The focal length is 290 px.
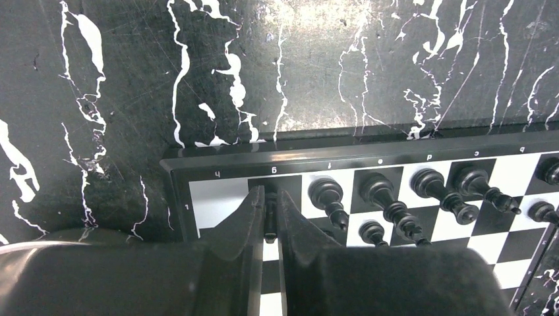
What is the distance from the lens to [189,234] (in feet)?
0.573

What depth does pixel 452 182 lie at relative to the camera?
0.183 metres

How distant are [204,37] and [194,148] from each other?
0.061 meters

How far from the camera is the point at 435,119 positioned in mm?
182

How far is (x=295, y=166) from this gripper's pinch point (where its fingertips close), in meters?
0.025

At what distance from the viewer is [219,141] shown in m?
0.170

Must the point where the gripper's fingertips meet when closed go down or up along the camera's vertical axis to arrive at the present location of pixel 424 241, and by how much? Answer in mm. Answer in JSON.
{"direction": "down", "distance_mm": 23}

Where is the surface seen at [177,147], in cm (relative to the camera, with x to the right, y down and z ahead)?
(-5.7, -0.8, 16.8)

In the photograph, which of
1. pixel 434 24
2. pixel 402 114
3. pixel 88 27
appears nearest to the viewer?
pixel 88 27

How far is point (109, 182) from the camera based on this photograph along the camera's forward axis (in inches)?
6.73

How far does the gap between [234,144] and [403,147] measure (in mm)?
100

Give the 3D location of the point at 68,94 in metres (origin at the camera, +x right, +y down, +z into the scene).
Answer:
(-0.107, -0.035, 0.148)

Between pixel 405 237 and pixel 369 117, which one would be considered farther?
pixel 369 117

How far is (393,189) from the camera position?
0.569ft

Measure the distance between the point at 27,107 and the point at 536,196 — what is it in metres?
0.322

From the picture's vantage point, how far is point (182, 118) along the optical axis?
0.527 ft

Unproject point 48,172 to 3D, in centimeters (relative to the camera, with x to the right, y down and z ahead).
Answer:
(-13.1, 0.7, 16.4)

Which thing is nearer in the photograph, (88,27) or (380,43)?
(88,27)

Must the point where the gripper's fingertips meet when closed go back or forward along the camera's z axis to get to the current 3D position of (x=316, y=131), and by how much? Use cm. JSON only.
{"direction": "forward", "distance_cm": 2.5}

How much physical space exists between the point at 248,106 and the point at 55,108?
0.102 m

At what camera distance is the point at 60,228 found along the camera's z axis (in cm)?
18.0

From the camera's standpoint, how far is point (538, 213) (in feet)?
0.654

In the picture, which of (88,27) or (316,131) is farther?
(316,131)

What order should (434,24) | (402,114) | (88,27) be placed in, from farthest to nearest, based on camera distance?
1. (402,114)
2. (434,24)
3. (88,27)

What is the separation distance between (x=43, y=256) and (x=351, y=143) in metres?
0.155

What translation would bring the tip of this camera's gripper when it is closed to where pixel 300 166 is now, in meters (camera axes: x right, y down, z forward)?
(0.017, -0.015, 0.014)

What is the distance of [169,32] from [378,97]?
12.1cm
